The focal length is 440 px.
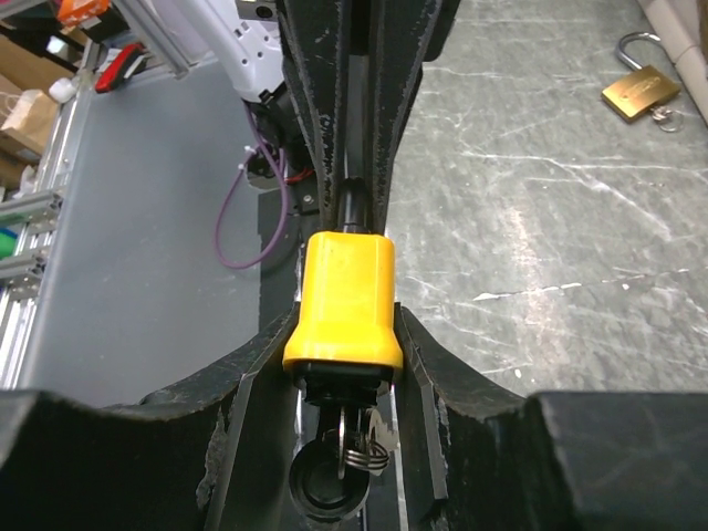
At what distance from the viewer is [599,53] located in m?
0.562

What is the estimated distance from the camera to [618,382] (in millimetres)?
412

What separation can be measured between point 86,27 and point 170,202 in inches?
20.25

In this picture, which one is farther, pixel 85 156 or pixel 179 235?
pixel 85 156

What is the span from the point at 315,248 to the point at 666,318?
0.439m

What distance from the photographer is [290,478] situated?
0.112 metres

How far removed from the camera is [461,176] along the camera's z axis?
0.547m

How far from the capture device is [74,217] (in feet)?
2.356

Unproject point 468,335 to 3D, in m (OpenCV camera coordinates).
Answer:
(0.114, 0.078, 0.468)

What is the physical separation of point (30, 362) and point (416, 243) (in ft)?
1.898

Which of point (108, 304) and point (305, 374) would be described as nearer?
point (305, 374)

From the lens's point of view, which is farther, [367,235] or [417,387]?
[367,235]

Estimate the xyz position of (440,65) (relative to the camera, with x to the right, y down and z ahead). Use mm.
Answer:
(114, -287, 629)

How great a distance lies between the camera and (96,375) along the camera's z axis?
0.579 m

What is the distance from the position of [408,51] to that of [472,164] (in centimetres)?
46.1

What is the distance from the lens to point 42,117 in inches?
79.01

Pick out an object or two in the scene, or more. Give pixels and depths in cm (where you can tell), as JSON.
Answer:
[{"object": "key", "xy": [378, 433]}, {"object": "brass padlock", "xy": [639, 91], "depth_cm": 50.9}]

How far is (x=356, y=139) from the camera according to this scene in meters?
0.125
